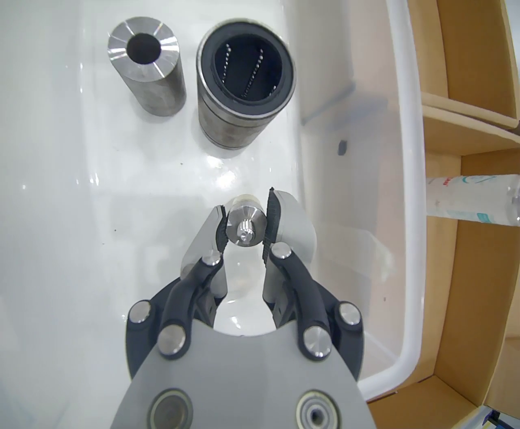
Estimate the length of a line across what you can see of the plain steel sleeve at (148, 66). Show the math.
Physical size ≈ 3.7 cm
Opposite edges: (125, 83), (179, 46)
Size in pixels = √((179 - 125)² + (83 - 46)²) = 65 px
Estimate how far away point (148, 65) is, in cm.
10.3
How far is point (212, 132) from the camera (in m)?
0.135
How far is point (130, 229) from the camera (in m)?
0.151
